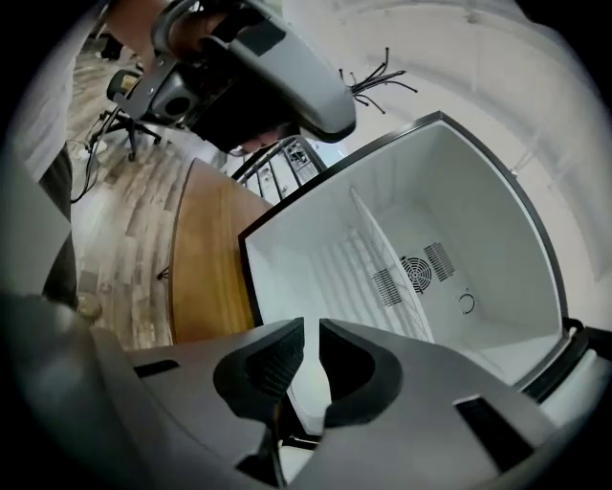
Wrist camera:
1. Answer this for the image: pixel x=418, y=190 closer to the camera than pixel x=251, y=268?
Nope.
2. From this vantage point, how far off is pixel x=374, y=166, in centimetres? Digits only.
20.3
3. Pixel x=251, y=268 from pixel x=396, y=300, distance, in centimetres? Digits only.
34.6
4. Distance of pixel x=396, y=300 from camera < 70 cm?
Yep.
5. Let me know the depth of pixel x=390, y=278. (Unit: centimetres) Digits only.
33.6
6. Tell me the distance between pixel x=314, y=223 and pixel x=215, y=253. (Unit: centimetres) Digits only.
21.2
